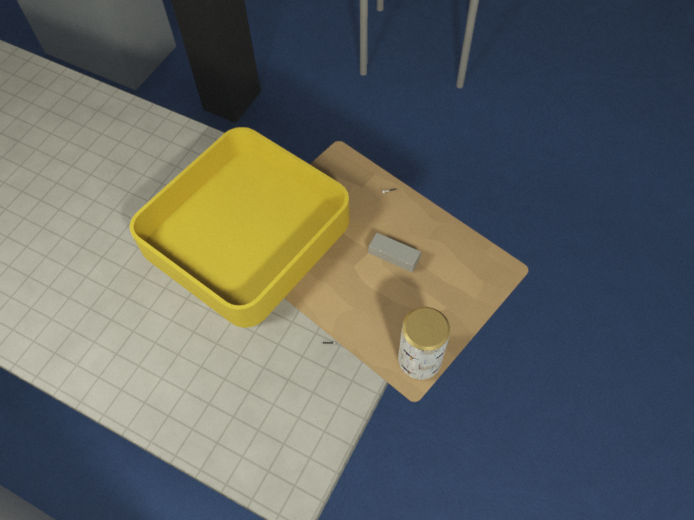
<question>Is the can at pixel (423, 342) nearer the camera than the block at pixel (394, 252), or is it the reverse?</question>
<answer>can</answer>
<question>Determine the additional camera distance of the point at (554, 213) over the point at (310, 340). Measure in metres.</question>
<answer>1.236</answer>
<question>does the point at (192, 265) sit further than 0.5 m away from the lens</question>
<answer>yes</answer>
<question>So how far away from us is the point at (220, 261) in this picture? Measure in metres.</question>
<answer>1.110</answer>
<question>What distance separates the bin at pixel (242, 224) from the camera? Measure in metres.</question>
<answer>1.146</answer>
